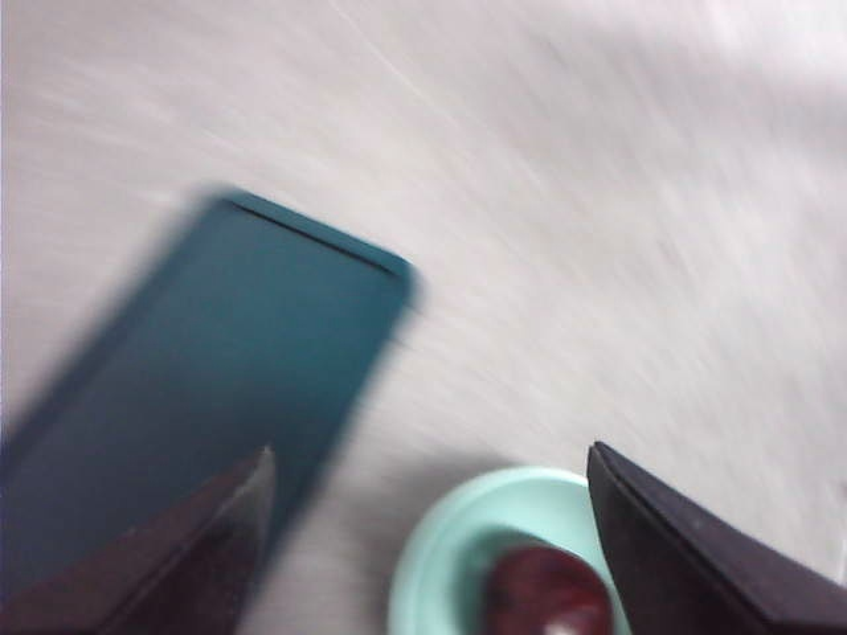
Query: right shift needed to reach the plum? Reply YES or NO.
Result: YES.
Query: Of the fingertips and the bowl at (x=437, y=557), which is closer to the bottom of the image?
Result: The bowl at (x=437, y=557).
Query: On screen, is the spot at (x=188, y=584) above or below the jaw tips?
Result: Below.
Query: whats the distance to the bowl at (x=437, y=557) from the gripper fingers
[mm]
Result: 169mm.
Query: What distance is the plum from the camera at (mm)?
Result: 247mm.
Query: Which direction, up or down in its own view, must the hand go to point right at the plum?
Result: Down.
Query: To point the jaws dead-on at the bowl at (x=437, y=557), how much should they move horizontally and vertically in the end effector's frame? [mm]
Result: 1mm right, then 126mm down.
